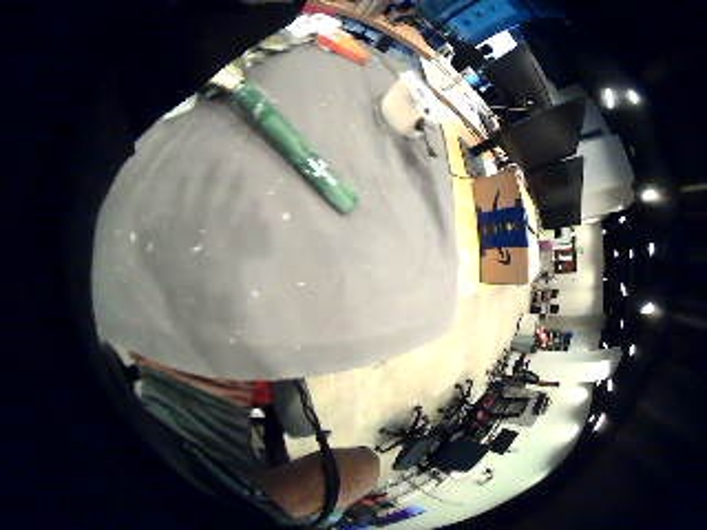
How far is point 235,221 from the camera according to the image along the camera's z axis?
0.162 m

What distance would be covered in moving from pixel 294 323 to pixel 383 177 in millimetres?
255

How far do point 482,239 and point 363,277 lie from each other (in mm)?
498

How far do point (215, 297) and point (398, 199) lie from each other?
11.76 inches

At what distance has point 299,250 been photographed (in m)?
0.197

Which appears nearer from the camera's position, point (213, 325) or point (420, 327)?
point (213, 325)

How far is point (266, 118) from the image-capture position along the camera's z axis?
0.512 feet

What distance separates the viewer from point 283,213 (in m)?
0.191

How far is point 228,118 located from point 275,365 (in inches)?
12.56

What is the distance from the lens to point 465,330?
1.425 m

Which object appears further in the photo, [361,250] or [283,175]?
[361,250]

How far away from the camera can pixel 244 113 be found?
0.539ft

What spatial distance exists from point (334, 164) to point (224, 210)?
0.158m

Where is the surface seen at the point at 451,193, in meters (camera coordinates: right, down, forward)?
(0.242, -0.124, 0.393)

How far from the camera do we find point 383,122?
0.976 ft

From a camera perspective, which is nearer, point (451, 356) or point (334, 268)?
point (334, 268)

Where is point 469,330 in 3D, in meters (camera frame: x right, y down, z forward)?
(1.181, 0.934, 1.454)

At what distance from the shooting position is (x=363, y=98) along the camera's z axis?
28.0 cm

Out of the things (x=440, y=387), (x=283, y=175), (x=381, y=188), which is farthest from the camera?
(x=440, y=387)

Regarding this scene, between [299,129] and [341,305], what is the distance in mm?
255

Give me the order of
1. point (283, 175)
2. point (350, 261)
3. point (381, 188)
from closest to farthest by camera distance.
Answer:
point (283, 175), point (350, 261), point (381, 188)

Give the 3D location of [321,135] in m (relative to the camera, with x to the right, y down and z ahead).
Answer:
(-0.053, -0.158, 0.227)

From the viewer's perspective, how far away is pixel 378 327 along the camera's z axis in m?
0.244
